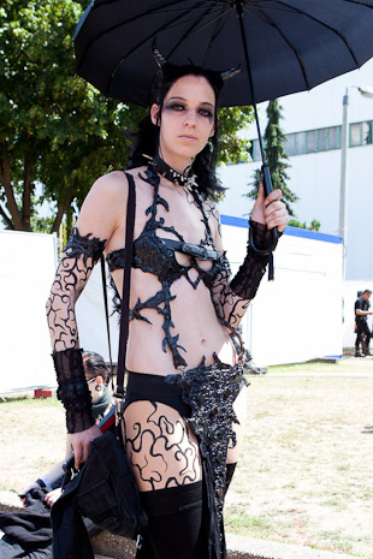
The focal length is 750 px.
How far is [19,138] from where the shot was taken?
1812cm

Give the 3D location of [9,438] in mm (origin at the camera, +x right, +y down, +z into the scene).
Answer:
(-1766, 1576, 7357)

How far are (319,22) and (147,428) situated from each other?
67.3 inches

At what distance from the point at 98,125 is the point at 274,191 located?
14621 mm

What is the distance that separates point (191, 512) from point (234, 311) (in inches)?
25.5

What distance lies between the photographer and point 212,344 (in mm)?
2316

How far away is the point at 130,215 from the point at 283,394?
8642mm

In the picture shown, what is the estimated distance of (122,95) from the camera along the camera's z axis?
2865 millimetres

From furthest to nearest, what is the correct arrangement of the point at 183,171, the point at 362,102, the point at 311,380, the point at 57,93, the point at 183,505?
the point at 362,102 → the point at 57,93 → the point at 311,380 → the point at 183,171 → the point at 183,505

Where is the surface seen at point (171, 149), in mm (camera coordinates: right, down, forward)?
(-49, -410, 2460)

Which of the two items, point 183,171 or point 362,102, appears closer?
point 183,171

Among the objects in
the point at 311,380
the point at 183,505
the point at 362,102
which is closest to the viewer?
the point at 183,505

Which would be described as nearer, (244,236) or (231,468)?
(231,468)

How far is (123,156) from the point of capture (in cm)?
1777

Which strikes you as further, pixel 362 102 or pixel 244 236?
pixel 362 102

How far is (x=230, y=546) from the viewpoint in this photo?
11.4 ft

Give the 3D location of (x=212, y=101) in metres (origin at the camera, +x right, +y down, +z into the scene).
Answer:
(0.08, -0.57, 2.51)

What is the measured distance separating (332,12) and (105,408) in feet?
8.73

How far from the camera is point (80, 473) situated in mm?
2215

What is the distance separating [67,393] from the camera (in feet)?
7.40

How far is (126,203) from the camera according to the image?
2350mm

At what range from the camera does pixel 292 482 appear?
17.1ft

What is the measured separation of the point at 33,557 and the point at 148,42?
2.54m
